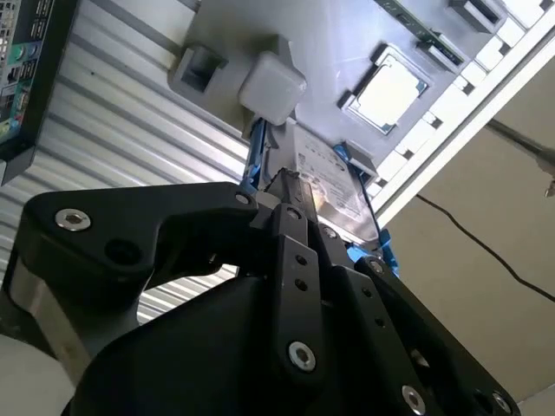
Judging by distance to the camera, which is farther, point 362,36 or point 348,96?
point 348,96

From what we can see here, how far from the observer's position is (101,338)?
6.6 cm

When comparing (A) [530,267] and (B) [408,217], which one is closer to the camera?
(B) [408,217]

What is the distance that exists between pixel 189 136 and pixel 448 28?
0.248 m

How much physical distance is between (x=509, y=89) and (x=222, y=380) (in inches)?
14.39

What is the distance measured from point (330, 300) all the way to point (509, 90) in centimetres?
32.3

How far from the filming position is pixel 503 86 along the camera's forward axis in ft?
1.029

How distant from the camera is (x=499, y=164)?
1.264m

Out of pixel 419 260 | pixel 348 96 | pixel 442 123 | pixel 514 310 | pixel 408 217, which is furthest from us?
pixel 514 310

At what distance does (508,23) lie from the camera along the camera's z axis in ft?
0.938

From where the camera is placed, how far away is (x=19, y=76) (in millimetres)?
273

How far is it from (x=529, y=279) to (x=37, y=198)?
201.7 cm

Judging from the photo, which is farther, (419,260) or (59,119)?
(419,260)

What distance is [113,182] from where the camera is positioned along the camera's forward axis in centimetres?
36.7

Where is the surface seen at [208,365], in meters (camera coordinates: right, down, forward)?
(-0.013, 0.030, 0.064)

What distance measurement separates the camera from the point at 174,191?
0.099 m

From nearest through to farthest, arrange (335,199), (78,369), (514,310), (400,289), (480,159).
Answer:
(78,369), (400,289), (335,199), (480,159), (514,310)

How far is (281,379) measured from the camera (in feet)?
0.200

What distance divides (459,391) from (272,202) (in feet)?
0.283

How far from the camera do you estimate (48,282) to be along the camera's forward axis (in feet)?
0.228

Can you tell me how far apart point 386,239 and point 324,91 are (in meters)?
0.149

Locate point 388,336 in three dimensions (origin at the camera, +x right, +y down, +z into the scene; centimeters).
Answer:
(2.7, 3.1, 8.1)

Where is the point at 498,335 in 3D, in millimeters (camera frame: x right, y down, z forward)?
(1215, 708, 1859)
